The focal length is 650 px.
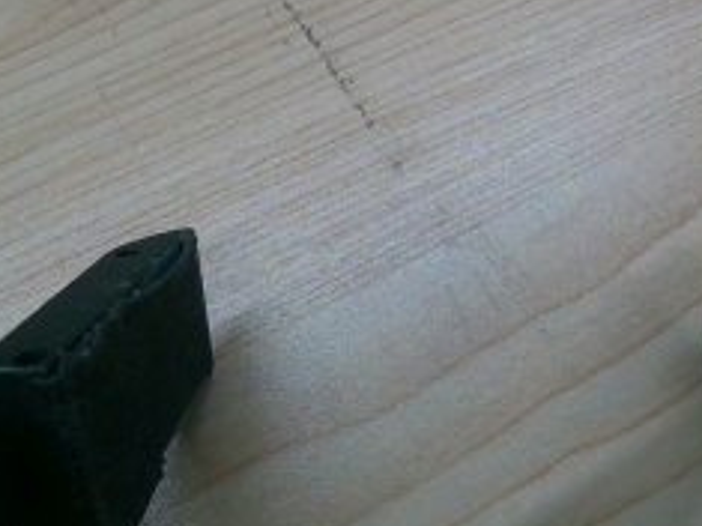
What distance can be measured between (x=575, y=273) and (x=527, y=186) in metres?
0.018

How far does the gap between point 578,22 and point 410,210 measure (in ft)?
0.182

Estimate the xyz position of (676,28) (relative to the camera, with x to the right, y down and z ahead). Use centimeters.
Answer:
(6.6, -4.7, 12.6)

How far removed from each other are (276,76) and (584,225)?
64 mm

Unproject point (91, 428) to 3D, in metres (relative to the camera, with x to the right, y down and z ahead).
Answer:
(-0.025, 0.016, 0.066)

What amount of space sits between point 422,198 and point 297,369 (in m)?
0.036

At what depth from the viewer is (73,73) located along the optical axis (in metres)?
0.129

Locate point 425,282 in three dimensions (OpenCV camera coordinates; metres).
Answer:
(0.012, 0.003, 0.105)

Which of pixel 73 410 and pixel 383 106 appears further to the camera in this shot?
pixel 383 106

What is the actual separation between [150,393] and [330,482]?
3.0 centimetres

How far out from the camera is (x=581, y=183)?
0.111 m

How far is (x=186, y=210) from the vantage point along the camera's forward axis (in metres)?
0.114

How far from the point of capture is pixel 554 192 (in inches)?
4.35

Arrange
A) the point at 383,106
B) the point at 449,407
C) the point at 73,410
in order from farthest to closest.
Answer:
1. the point at 383,106
2. the point at 449,407
3. the point at 73,410

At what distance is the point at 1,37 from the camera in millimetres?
134

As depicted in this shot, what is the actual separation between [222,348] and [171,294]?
23 mm

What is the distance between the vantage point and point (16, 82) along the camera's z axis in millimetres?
129

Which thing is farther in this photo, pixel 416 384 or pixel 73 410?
pixel 416 384

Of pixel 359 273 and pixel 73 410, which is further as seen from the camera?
pixel 359 273

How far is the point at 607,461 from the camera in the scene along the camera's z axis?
9.0cm

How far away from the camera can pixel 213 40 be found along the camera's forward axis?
5.14 inches

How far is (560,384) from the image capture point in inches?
3.77

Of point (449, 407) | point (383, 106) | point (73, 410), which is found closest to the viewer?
point (73, 410)
